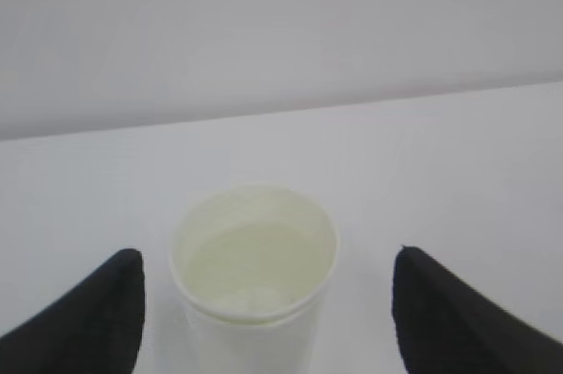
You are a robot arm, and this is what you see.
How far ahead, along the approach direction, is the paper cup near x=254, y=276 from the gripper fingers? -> Approx. 4 in.
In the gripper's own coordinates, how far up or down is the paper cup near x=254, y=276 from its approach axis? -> Down: 3 in.
